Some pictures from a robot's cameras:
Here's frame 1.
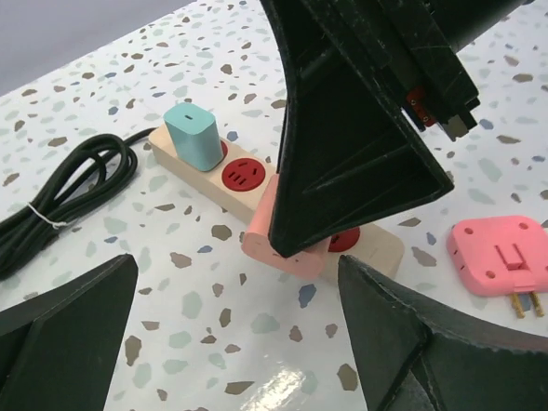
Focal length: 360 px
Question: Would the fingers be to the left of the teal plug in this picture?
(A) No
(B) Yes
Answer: (A) No

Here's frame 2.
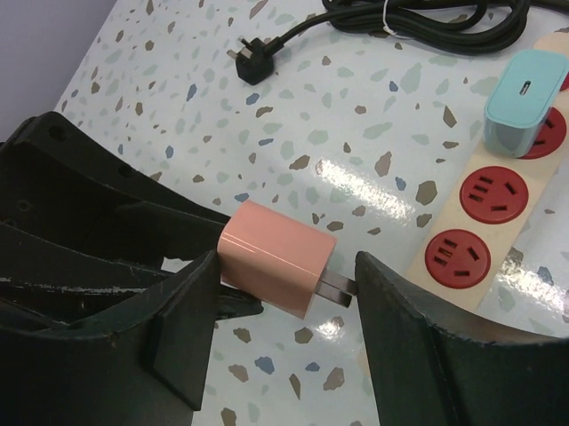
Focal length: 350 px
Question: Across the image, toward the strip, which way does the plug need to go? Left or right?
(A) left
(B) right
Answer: (B) right

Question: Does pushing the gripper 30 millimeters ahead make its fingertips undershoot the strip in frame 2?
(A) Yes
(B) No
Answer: (A) Yes

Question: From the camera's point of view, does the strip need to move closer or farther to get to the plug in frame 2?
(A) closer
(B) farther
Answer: (A) closer

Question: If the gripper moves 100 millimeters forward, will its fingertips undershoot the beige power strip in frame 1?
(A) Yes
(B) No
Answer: (B) No

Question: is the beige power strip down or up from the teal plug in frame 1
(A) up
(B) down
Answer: (B) down

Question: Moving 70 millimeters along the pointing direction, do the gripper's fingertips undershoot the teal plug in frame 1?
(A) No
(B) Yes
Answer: (B) Yes

